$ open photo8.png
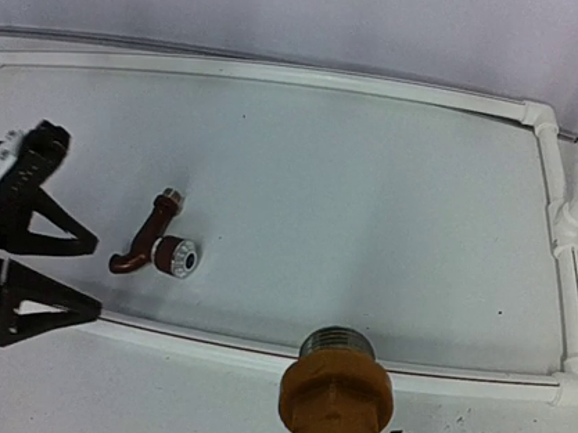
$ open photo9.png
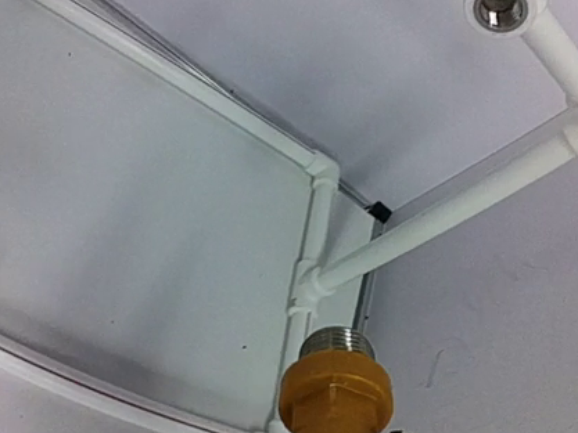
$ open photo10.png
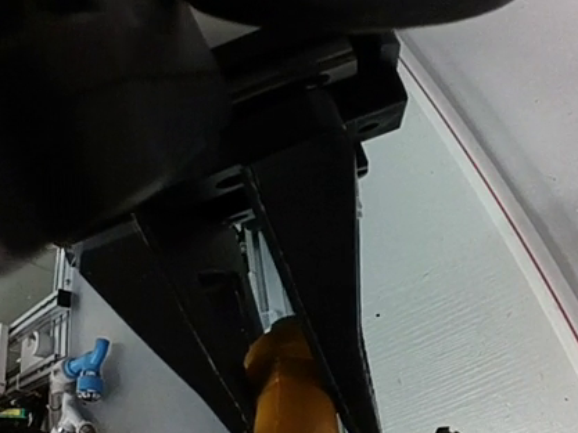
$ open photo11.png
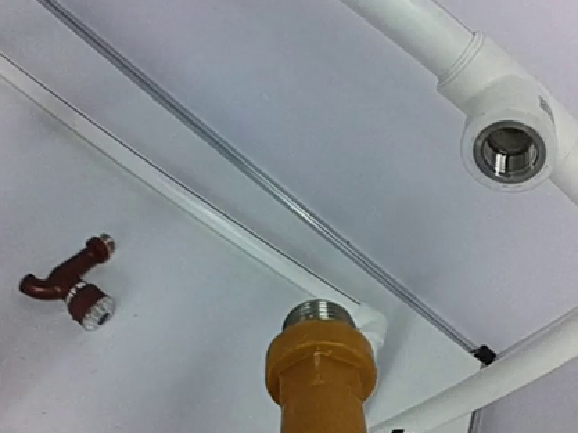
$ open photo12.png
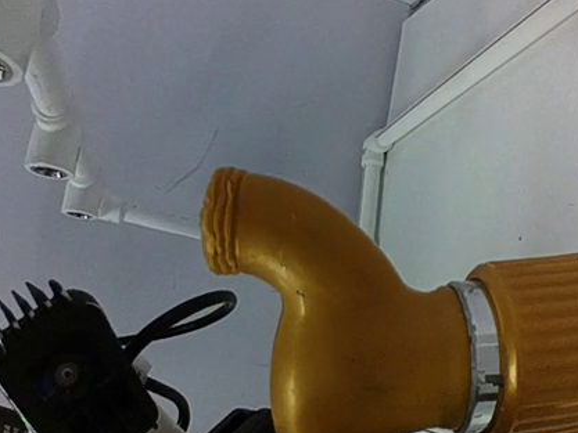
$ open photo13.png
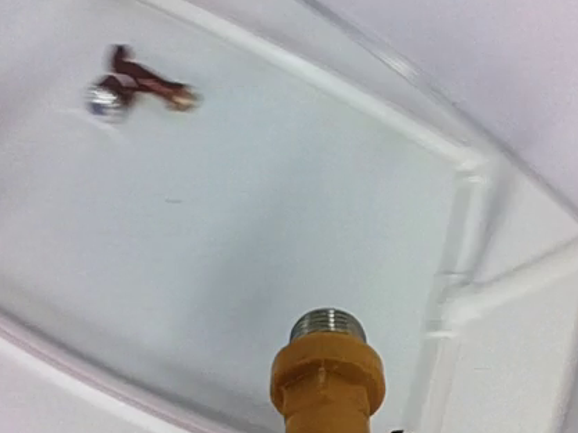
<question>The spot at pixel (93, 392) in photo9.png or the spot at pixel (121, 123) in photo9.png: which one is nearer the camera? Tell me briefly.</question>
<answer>It's the spot at pixel (93, 392) in photo9.png.</answer>
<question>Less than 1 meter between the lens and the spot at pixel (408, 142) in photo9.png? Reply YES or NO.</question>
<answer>YES</answer>
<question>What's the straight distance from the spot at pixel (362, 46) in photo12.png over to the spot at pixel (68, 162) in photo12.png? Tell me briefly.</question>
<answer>That's roughly 0.591 meters.</answer>
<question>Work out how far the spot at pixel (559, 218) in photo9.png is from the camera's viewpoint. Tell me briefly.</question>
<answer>The spot at pixel (559, 218) in photo9.png sits about 0.450 meters away.</answer>
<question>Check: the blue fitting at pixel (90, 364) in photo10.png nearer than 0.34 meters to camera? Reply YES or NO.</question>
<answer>NO</answer>
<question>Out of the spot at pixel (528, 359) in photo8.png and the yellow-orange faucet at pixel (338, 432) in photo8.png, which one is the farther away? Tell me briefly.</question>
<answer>The spot at pixel (528, 359) in photo8.png, it's more distant.</answer>
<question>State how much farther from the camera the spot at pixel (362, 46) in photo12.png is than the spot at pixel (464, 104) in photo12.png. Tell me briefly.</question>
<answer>About 0.241 meters further away.</answer>
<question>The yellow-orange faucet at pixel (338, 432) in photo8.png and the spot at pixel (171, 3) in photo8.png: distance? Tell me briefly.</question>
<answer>It comes to 0.712 meters.</answer>
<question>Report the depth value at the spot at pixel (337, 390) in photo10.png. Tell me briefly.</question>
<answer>That's 0.106 meters.</answer>
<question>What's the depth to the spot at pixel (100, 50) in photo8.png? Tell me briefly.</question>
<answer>0.700 meters, roughly.</answer>
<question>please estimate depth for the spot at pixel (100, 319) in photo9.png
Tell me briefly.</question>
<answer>Around 0.403 meters.</answer>
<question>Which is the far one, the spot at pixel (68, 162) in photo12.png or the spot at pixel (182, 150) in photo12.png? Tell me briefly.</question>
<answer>The spot at pixel (182, 150) in photo12.png is farther.</answer>
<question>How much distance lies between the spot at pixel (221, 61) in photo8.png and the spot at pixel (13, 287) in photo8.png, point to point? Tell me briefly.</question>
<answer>Close to 0.452 meters.</answer>
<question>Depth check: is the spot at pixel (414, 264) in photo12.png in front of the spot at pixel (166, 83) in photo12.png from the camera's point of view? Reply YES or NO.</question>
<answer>YES</answer>
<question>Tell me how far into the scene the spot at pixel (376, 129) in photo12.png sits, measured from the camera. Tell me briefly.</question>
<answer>Its depth is about 0.762 meters.</answer>
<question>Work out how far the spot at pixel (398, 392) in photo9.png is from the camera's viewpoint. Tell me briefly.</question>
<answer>The depth is 0.492 meters.</answer>
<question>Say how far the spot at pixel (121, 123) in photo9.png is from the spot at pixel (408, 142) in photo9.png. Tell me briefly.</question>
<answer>Around 0.382 meters.</answer>
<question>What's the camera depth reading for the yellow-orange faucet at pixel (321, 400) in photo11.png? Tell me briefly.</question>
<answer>0.096 meters from the camera.</answer>
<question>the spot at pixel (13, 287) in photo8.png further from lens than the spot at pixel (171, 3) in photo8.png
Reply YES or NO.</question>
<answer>NO</answer>
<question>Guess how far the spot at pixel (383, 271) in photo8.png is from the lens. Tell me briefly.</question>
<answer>0.478 meters from the camera.</answer>
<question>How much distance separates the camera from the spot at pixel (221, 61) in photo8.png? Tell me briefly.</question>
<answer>The camera is 0.636 meters from the spot at pixel (221, 61) in photo8.png.</answer>
